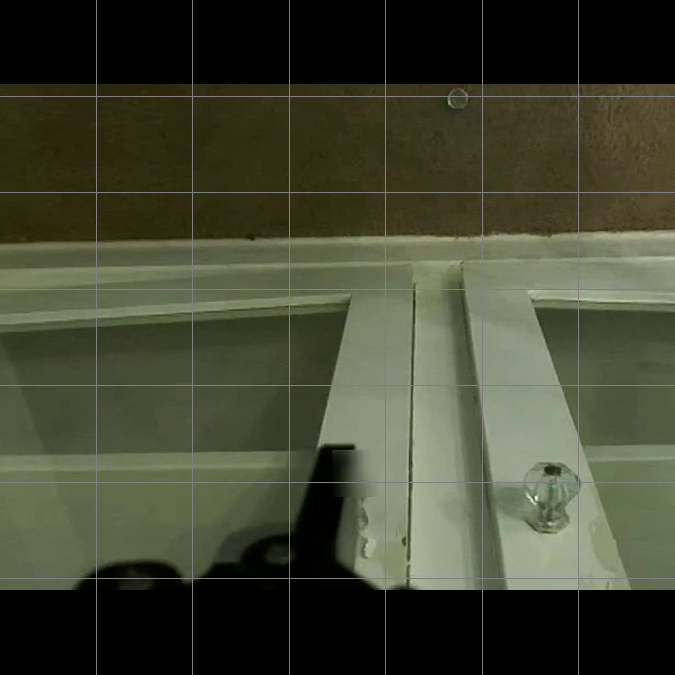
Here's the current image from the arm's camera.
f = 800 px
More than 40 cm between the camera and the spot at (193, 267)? yes
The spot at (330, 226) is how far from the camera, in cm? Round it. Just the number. 91
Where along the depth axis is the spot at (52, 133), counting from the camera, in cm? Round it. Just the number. 90
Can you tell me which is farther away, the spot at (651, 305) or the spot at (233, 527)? spot at (651, 305)
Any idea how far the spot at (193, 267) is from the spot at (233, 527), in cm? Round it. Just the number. 37
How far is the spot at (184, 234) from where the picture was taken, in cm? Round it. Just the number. 94
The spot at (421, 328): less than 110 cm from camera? yes
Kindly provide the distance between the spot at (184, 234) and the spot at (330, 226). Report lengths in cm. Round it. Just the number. 16
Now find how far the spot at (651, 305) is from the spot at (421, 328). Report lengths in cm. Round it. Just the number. 23
